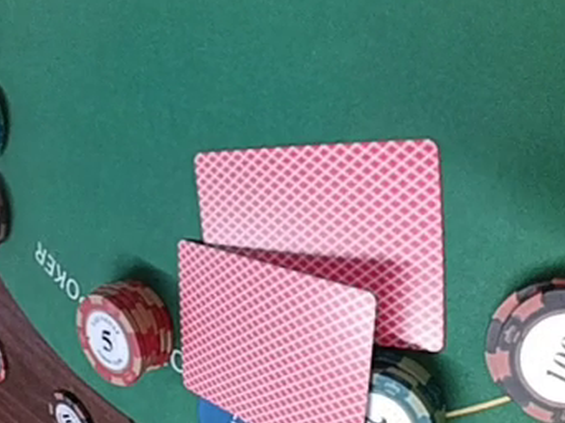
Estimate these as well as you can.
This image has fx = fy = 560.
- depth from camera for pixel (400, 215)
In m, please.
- 0.160 m
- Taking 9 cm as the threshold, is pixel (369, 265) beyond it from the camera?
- yes
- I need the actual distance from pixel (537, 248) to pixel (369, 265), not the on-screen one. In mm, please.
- 51 mm
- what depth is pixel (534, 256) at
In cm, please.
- 14.1 cm
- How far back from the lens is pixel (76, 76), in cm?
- 22.7 cm
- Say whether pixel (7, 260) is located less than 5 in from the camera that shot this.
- no
